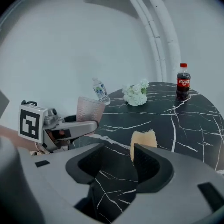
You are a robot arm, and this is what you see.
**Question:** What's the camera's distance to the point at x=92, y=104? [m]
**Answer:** Roughly 0.150 metres.

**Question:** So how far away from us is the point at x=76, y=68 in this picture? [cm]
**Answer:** Depth: 60.3 centimetres.

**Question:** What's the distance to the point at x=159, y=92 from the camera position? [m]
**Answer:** 0.331 metres or so.

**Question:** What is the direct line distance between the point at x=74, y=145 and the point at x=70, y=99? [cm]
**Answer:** Close to 65.9 centimetres.

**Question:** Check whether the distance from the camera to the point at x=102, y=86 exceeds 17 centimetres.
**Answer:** Yes

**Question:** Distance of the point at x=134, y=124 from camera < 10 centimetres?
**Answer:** No

